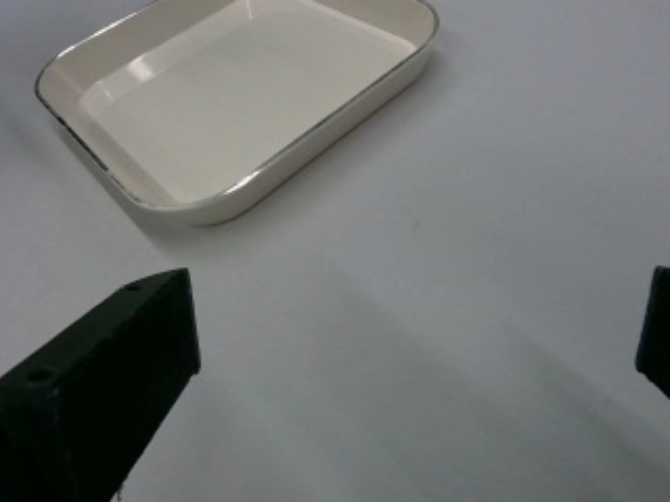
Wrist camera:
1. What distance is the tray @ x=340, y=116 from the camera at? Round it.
17 centimeters
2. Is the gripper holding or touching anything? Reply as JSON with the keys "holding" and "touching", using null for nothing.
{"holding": null, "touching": null}
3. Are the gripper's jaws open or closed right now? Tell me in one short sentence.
The gripper is open, with its jaws spread wide apart.
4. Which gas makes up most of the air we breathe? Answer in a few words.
Nitrogen, at about 78%.
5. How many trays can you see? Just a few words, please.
Just one tray.
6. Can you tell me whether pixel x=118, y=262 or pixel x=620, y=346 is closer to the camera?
pixel x=620, y=346
